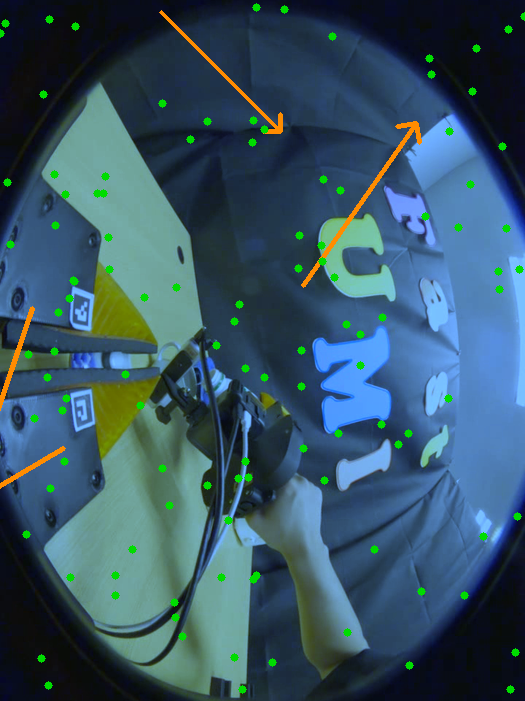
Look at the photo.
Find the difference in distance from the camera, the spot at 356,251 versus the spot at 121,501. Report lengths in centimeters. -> 56.3 cm
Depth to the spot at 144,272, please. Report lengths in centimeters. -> 37.8 cm
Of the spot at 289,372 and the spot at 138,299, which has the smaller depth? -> the spot at 138,299
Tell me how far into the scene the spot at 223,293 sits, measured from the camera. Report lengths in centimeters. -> 77.6 cm
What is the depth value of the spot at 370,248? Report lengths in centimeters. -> 73.6 cm
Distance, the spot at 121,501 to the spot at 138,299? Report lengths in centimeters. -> 31.5 cm
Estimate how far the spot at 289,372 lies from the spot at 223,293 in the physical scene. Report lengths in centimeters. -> 37.2 cm
